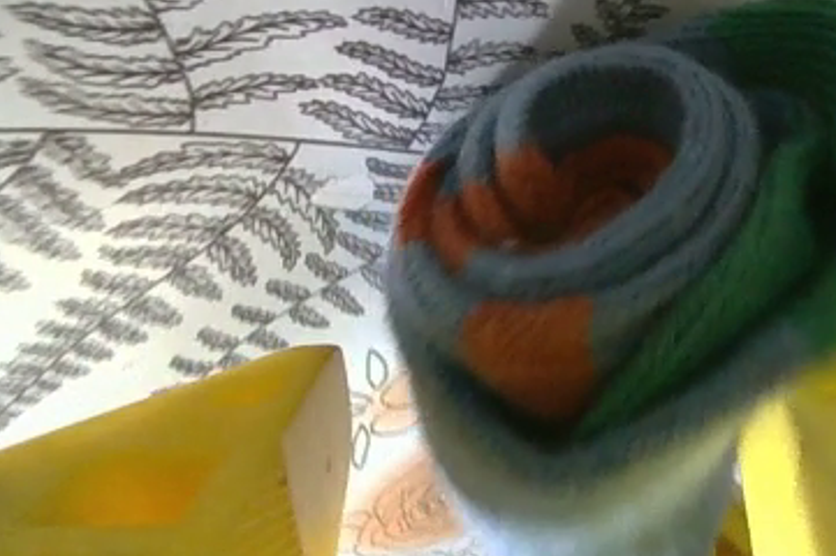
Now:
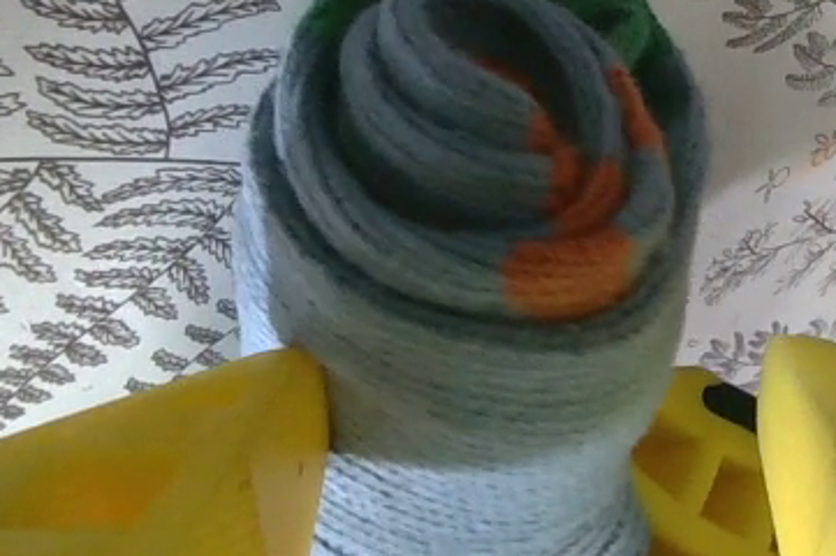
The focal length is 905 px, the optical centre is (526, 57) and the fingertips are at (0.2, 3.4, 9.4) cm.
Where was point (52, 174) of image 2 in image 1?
[60, 147]
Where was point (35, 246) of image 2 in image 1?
[51, 222]
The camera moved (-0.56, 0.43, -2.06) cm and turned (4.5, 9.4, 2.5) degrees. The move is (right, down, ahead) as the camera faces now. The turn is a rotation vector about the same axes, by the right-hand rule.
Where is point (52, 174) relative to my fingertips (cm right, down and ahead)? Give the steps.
Match in image 1: (60, 147)
Lens distortion: small
Without the rotation = (60, 147) rotated by (-4.5, -9.4, -2.5) degrees = (-148, 260)
Shift in x = -148 − 52 = -200 px
Pixels from centre = -148 − 526 = -674 px
Depth = (focal length × move right − pixels from centre × move ahead) ÷ shift = (905 × (-0.56) − (-674) × (-2.06)) ÷ (-200) = (-506.8 − 1388.44) ÷ (-200) = -1895.24 ÷ (-200) = 9.5 cm
Right of the camera = (x − centre x) × depth ÷ focal length = (52 − 526) × 9.5 ÷ 905 = -5.0 cm
Down from the camera = (y − centre y) × depth ÷ focal length = (174 − 57) × 9.5 ÷ 905 = 1.2 cm
From the fingertips = (right, down, depth) − fingertips = (-5.0, 1.2, 9.5) − (0.2, 3.4, 9.4) = (-5.2, -2.2, 0.1) cm
Would closing now pinch that exact spot? no
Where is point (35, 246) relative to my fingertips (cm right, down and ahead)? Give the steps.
Match in image 1: (51, 222)
Lens distortion: small
Without the rotation = (51, 222) rotated by (-4.5, -9.4, -2.5) degrees = (-160, 347)
Shift in x = -160 − 35 = -195 px
Pixels from centre = -160 − 526 = -686 px
Depth = (focal length × move right − pixels from centre × move ahead) ÷ shift = (905 × (-0.56) − (-686) × (-2.06)) ÷ (-195) = (-506.8 − 1413.16) ÷ (-195) = -1919.96 ÷ (-195) = 9.8 cm
Right of the camera = (x − centre x) × depth ÷ focal length = (35 − 526) × 9.8 ÷ 905 = -5.3 cm
Down from the camera = (y − centre y) × depth ÷ focal length = (246 − 57) × 9.8 ÷ 905 = 2.0 cm
From the fingertips = (right, down, depth) − fingertips = (-5.3, 2.0, 9.8) − (0.2, 3.4, 9.4) = (-5.5, -1.4, 0.4) cm
Would closing now pinch that exact spot? no
